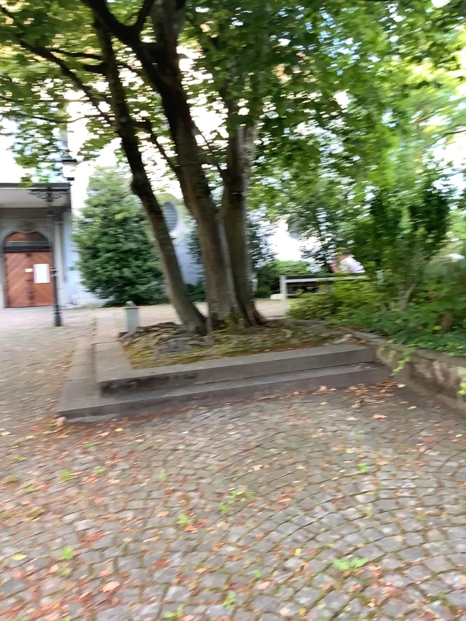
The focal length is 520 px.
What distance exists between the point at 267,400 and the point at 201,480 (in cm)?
169

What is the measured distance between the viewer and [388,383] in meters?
4.77

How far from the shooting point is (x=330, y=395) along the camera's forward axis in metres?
4.60

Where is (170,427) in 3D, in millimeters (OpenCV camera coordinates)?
(-492, 978, 4090)

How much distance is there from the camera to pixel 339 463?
10.3ft

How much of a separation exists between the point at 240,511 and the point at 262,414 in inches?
64.7

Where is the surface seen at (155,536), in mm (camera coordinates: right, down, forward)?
(-364, 1106, 2453)

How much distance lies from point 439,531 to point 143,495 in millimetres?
1542

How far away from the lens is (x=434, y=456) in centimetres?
312

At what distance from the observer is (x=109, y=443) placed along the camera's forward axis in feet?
12.3

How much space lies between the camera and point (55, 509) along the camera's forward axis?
9.12 ft

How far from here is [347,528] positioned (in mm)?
2373

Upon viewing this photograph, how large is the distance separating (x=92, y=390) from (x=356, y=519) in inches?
122

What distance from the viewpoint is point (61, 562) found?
2.29m

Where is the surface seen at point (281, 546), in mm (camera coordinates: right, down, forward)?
(220, 1073, 2285)

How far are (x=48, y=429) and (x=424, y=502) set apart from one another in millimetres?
2893

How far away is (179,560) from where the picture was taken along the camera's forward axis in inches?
88.3
